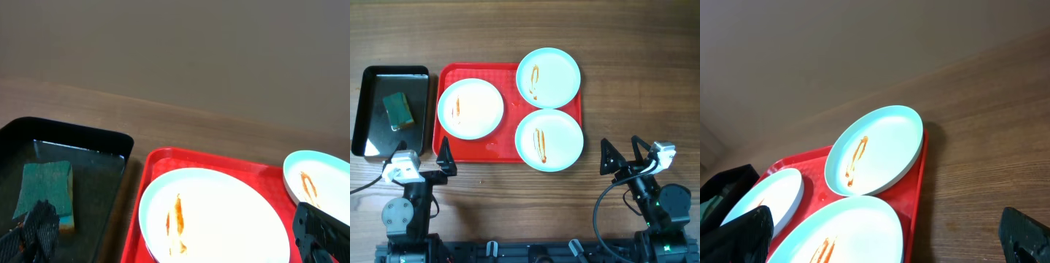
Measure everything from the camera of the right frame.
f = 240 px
What's the spacing between the jaw tips and the tray at column 921, row 171? Tell me briefly.
=> roughly 0.222 meters
